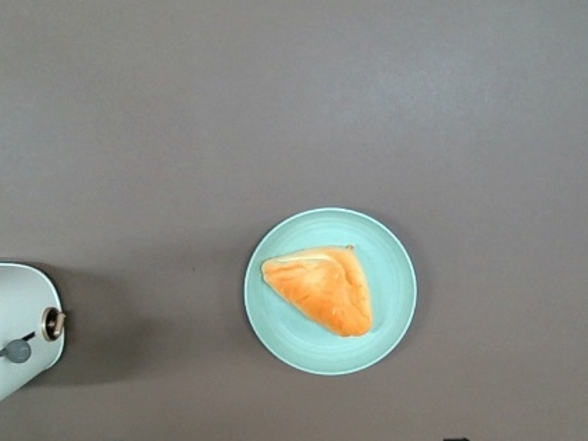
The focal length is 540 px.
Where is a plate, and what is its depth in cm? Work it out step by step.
Location: (291, 335)
Edges: (249, 318), (411, 264)
Apparent span = sqrt((411 - 249)**2 + (318 - 264)**2) = 171 px
Actual span ~ 20.2 cm
Depth = focal length * actual span / apparent span = 540 * 20.2 / 171 = 63.8 cm
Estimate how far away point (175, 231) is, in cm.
63.7
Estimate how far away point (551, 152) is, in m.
0.618
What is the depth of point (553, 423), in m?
0.678
